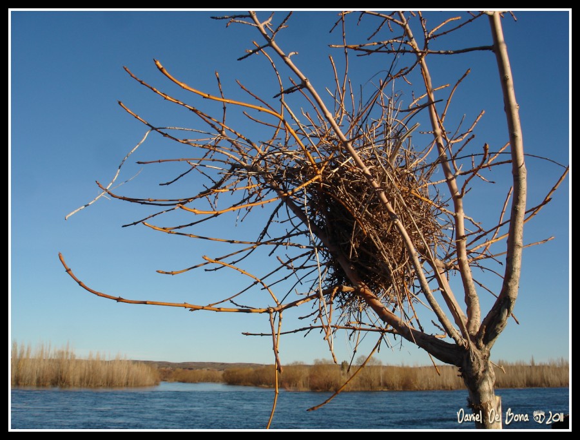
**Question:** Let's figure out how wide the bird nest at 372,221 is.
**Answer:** Close to 0.35 m.

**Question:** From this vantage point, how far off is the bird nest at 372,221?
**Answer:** The camera is 1.75 m from the bird nest at 372,221.

